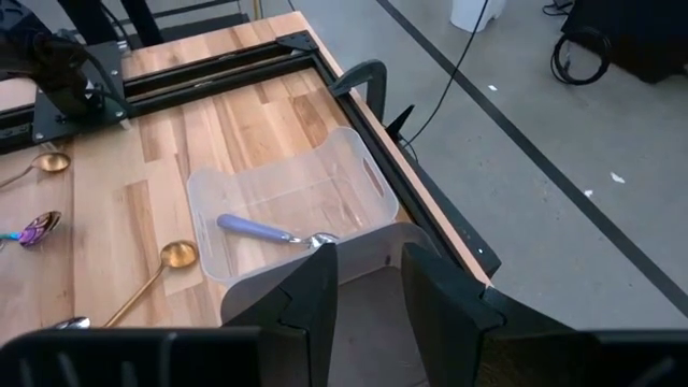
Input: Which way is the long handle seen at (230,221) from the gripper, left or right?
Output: left
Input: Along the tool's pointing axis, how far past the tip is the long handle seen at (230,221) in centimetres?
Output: 28.6cm
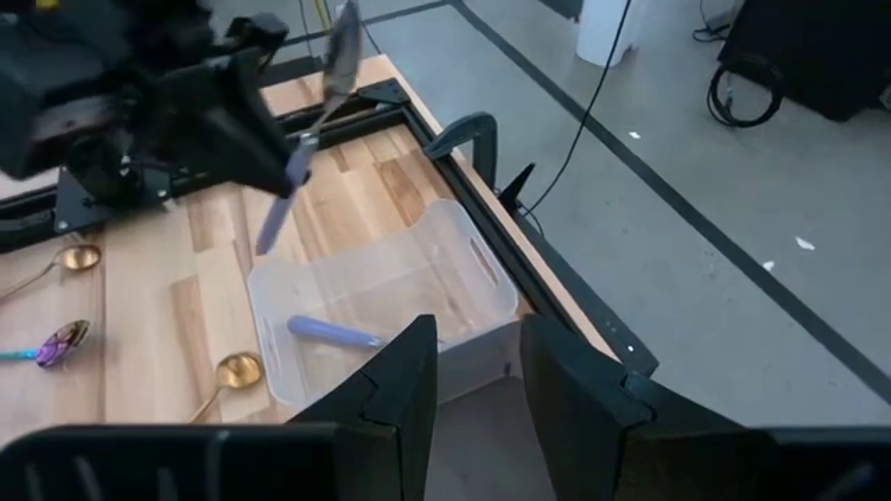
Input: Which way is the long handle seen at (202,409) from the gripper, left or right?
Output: left
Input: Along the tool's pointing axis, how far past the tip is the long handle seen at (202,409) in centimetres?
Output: 22.0cm
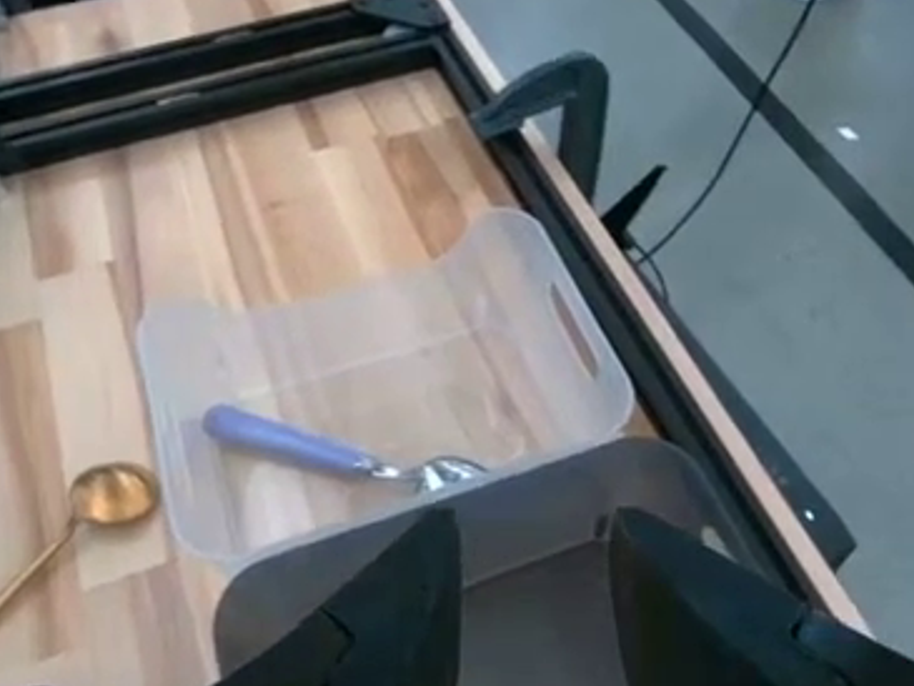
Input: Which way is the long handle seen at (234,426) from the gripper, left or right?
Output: left
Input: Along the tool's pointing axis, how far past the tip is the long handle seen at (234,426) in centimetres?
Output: 29.2cm
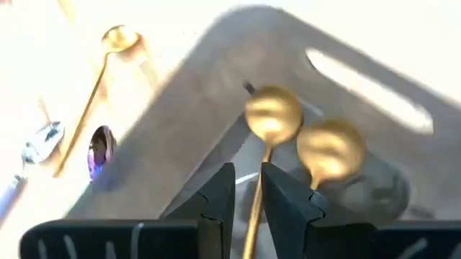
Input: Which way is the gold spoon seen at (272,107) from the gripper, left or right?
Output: right
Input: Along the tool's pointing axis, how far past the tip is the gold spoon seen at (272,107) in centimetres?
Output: 5.8cm
